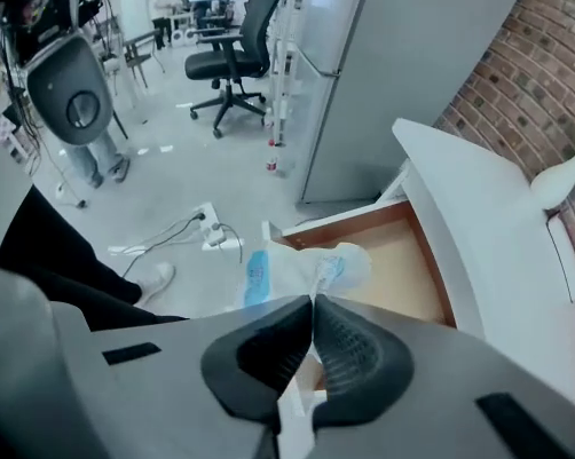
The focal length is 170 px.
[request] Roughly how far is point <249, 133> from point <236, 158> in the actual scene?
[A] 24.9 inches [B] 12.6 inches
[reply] B
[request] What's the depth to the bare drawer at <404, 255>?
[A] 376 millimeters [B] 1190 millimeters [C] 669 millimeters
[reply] A
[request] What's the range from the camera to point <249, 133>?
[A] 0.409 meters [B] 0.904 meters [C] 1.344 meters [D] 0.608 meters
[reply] C
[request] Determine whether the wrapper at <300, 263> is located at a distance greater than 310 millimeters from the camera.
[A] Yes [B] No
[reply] B
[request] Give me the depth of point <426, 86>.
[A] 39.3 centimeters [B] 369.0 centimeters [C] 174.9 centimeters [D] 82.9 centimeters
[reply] A
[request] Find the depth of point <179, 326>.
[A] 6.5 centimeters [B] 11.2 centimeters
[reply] A
